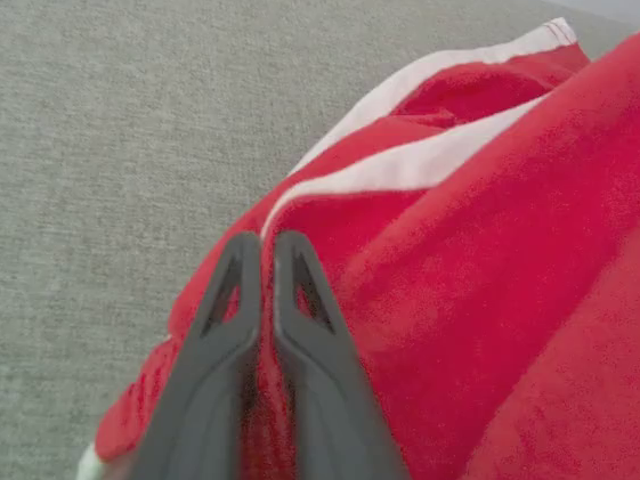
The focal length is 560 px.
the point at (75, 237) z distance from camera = 14.6 centimetres
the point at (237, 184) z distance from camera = 17.2 centimetres
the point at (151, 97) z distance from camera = 18.3 centimetres
